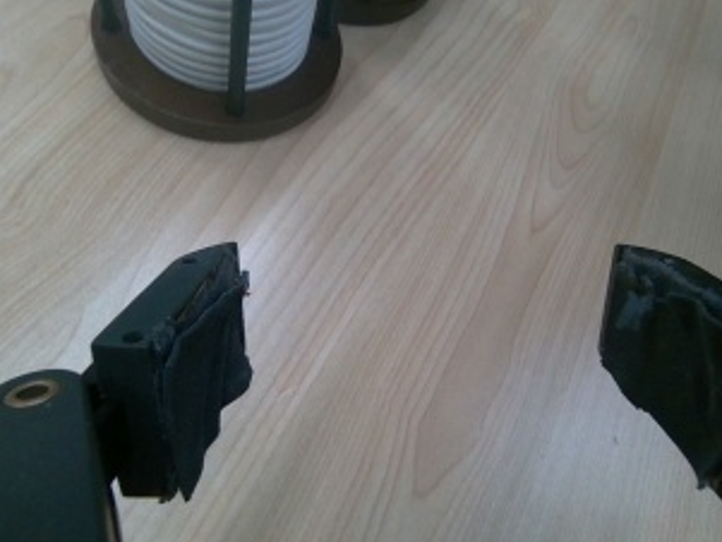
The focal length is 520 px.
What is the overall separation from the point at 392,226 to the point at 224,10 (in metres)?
0.10

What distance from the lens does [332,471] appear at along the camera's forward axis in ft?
0.57

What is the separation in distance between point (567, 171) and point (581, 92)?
61 mm

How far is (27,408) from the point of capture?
6.3 centimetres

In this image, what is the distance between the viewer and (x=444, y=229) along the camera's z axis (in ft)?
0.75

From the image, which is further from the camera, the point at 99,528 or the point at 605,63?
the point at 605,63

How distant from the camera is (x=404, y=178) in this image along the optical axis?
234 mm

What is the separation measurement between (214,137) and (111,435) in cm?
17.0

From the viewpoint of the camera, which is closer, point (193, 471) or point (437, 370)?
point (193, 471)

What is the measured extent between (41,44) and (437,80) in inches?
7.09

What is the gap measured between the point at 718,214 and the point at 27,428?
1.037 feet

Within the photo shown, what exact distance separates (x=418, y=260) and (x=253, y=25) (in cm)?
10.9

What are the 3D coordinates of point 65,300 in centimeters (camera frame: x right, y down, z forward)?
(-10.0, 1.0, 17.9)

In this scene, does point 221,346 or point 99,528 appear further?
point 221,346

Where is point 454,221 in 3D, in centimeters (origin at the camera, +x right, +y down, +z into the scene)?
(4.2, -2.2, 23.0)

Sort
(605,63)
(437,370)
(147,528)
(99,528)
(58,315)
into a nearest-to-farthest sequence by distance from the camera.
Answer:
(99,528) < (147,528) < (58,315) < (437,370) < (605,63)

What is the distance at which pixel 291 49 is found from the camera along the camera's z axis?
0.699 ft

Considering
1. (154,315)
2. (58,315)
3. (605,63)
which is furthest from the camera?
(605,63)

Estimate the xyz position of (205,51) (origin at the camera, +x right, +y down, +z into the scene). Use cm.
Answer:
(-5.9, -8.3, 19.7)

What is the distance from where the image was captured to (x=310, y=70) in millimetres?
232

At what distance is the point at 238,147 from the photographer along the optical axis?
22.1 cm

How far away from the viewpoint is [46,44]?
22.1 cm

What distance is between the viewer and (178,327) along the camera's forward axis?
0.07 m
